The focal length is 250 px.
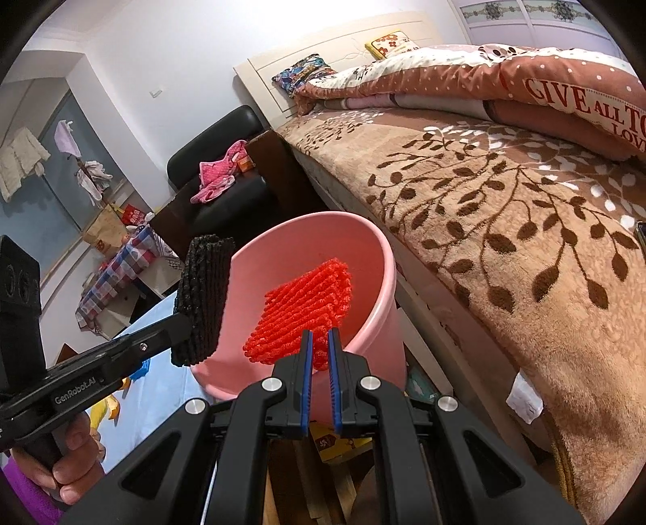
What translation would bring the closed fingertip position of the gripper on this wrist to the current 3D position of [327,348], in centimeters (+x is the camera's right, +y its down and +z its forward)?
(0.2, 0.0, -0.9)

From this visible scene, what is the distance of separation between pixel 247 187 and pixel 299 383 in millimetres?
1326

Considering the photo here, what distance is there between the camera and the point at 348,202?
0.546m

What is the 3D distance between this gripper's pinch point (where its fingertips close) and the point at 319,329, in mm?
9

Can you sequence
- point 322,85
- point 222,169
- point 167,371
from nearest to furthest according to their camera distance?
point 167,371
point 322,85
point 222,169

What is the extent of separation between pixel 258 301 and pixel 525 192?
0.337 metres

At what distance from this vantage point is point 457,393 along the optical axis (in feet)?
1.084

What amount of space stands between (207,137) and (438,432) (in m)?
1.927

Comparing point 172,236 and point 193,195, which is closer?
point 172,236

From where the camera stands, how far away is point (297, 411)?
69 millimetres

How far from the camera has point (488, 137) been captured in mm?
241

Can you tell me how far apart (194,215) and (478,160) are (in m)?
1.494

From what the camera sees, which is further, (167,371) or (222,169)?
(222,169)

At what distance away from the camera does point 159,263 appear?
1405mm

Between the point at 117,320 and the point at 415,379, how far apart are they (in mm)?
2221

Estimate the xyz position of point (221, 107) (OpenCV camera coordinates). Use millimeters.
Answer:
(-761, -1268, 1466)

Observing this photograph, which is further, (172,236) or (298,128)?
(172,236)

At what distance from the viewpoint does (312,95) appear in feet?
3.601

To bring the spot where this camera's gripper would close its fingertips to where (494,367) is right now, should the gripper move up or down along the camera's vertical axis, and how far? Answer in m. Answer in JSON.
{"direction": "down", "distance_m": 0.053}

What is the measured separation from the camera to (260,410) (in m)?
0.066

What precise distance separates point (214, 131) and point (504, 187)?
6.013 feet

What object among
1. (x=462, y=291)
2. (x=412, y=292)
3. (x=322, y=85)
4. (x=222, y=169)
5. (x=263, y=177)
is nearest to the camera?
(x=462, y=291)

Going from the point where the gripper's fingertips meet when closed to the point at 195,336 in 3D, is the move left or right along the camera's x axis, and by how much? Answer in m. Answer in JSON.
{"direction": "left", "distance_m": 0.088}

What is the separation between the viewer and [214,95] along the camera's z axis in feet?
4.567

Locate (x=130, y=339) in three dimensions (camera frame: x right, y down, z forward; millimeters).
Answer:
(-111, 37, 109)

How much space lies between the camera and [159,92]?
1.226 m

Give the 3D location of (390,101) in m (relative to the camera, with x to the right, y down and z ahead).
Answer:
(0.188, -0.467, 0.536)
